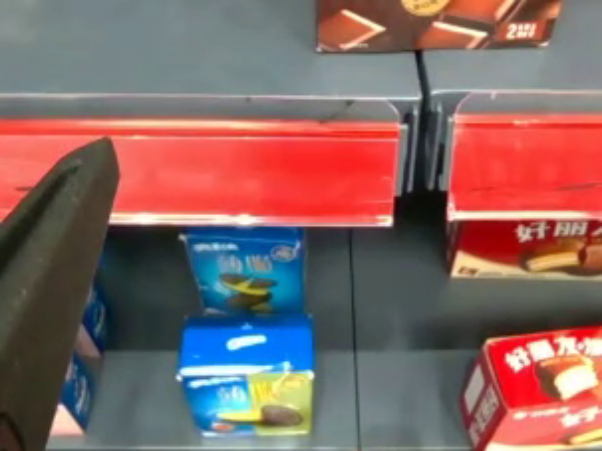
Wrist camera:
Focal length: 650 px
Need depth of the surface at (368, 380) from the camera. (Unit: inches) 21.6 in from the camera.
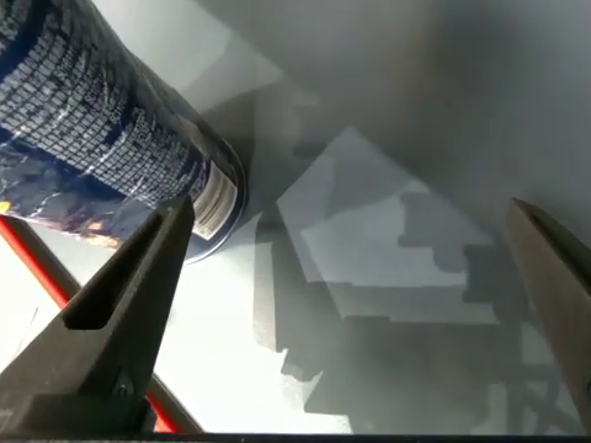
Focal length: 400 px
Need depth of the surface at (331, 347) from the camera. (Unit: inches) 6.8 in from the camera.
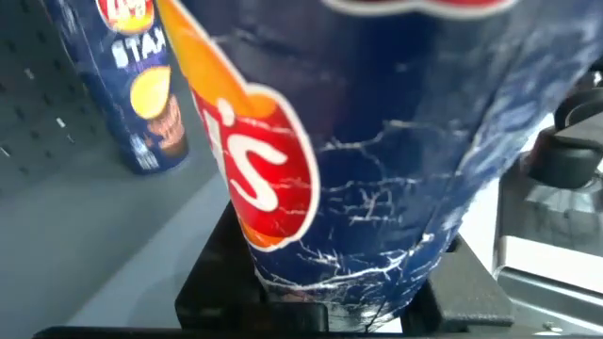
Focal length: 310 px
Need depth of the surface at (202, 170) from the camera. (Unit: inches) 12.4 in from the camera.
